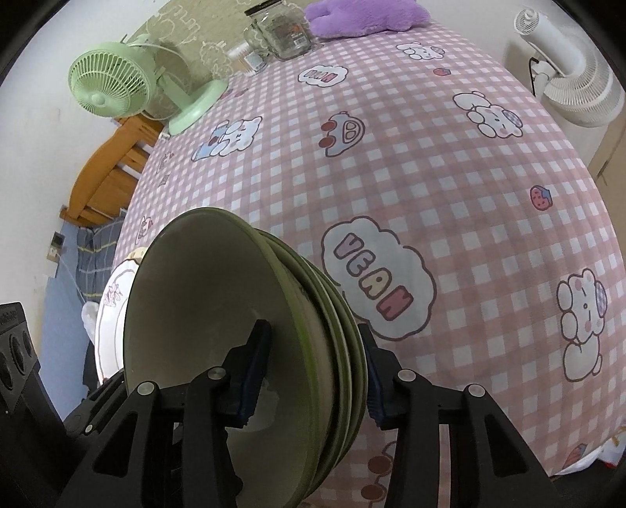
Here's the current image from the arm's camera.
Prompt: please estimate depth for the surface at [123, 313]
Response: 0.238 m

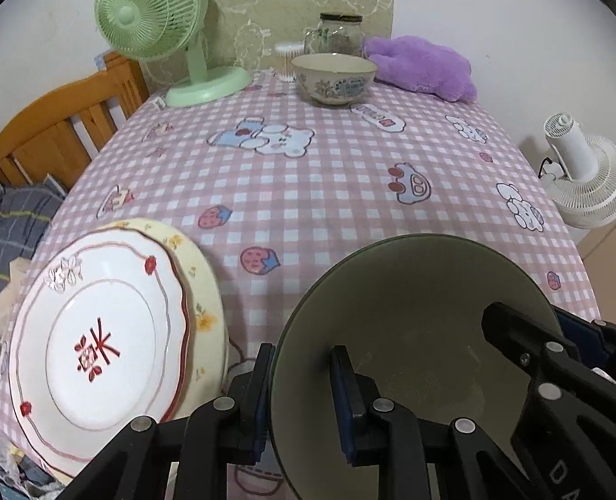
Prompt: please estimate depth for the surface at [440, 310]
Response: 0.119 m

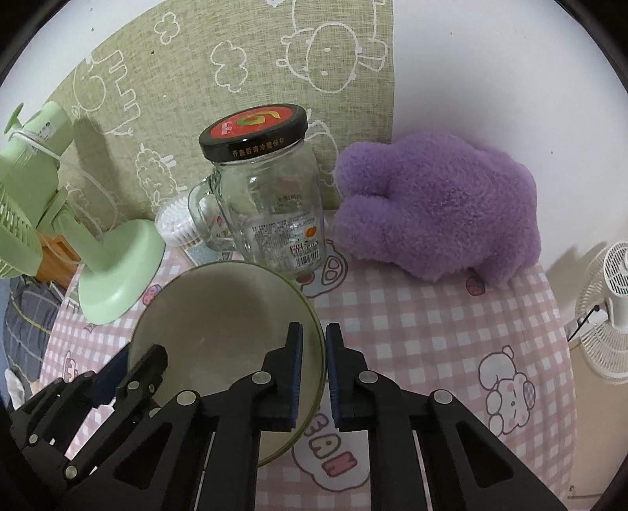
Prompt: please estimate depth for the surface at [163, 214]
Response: 0.198 m

